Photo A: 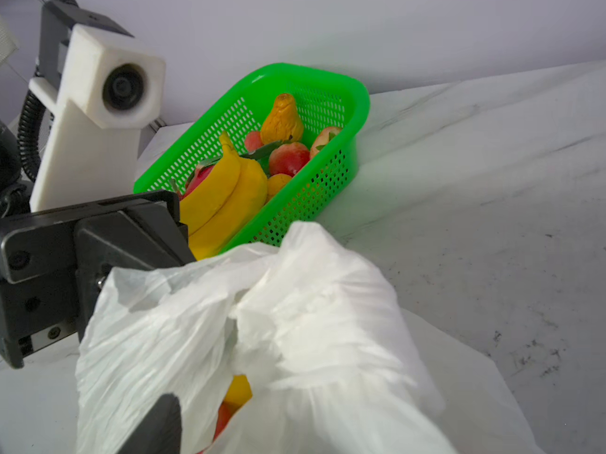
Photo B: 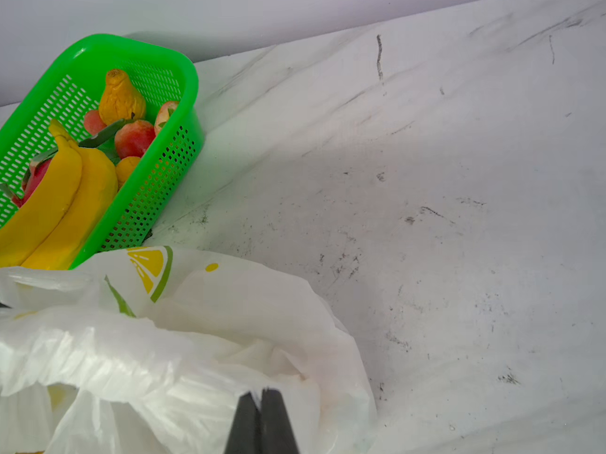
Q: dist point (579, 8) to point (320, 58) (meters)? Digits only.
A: 0.279
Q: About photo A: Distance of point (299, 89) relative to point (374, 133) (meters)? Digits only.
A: 0.119
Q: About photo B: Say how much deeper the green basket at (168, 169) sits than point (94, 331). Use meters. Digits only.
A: 0.250
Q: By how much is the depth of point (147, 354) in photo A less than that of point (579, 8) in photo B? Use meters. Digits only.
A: 0.293
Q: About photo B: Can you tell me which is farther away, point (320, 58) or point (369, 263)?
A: point (320, 58)
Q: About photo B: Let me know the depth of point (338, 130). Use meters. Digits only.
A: 0.392
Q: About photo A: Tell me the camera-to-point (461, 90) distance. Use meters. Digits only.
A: 0.437
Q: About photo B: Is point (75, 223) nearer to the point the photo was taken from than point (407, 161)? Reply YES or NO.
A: YES
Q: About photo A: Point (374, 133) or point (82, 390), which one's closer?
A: point (82, 390)
